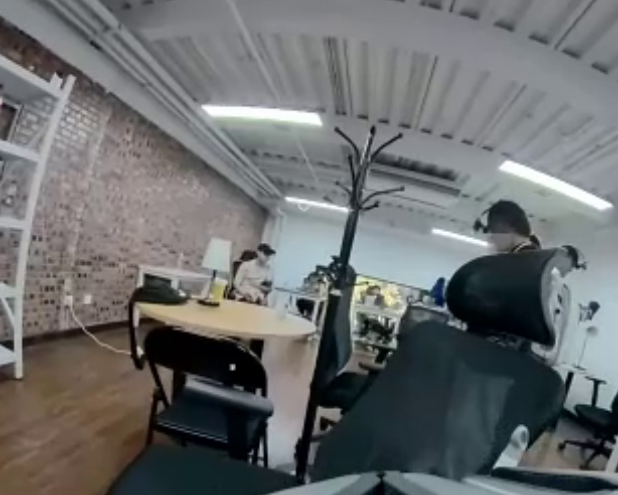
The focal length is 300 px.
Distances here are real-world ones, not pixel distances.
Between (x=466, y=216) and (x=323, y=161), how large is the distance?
2.582 meters

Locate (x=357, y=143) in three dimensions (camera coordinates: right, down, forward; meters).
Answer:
(0.546, -1.264, 3.706)

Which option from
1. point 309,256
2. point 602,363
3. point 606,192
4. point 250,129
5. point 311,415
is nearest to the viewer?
point 311,415

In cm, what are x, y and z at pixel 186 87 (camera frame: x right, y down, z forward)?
(-154.5, -201.5, 377.1)

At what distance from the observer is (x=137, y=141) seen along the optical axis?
334.8 centimetres

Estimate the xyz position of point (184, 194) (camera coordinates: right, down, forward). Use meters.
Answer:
(-1.702, -0.763, 4.276)

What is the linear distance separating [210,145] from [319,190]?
2.014 meters

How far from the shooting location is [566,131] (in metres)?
2.376

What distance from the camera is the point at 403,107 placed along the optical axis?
322.2 centimetres

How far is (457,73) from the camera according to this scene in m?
2.418

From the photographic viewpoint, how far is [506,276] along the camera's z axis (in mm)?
483

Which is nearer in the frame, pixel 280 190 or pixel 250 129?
pixel 250 129

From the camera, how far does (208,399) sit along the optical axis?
0.739 meters

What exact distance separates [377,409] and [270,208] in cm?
563.5

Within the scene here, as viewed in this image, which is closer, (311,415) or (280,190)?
(311,415)

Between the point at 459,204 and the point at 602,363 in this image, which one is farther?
the point at 459,204

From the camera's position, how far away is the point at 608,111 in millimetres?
1559

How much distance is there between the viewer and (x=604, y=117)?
1.590 meters

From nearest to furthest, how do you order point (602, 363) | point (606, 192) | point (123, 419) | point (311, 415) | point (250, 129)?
point (311, 415) → point (123, 419) → point (602, 363) → point (606, 192) → point (250, 129)

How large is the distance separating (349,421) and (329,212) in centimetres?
506.6

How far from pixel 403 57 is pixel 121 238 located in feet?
10.828

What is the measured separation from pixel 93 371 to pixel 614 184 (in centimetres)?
563.8

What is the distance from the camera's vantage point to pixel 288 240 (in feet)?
18.398
